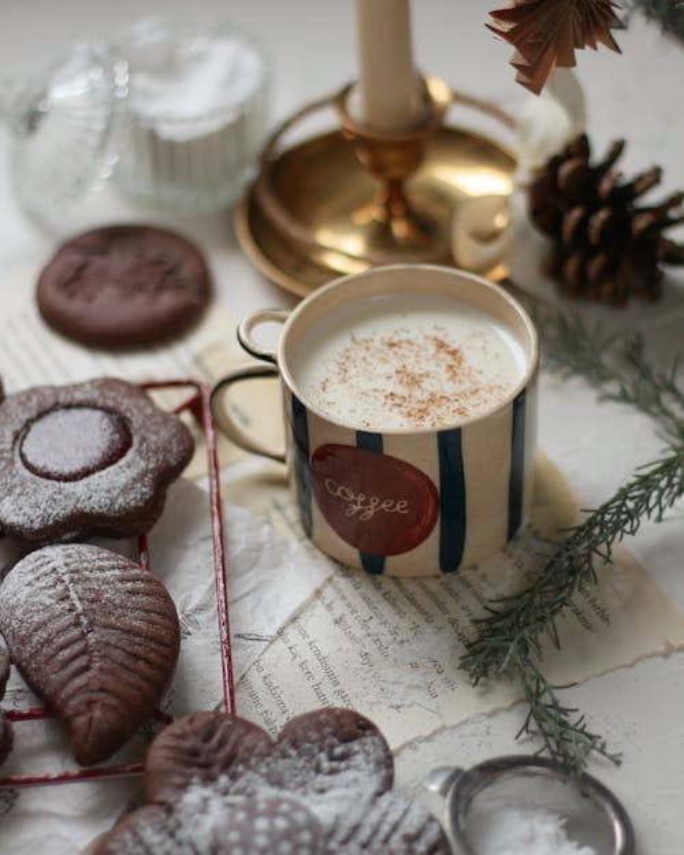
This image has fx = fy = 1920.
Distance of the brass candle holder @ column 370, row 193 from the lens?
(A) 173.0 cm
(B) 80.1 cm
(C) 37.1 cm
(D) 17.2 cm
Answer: B
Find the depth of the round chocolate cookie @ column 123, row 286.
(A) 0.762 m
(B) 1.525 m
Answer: A
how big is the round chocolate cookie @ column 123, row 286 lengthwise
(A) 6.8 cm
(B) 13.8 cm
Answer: A
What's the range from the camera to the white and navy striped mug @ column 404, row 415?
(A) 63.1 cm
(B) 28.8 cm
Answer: A
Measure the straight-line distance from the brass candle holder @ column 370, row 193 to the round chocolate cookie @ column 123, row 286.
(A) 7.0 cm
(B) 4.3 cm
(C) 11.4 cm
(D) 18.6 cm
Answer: C
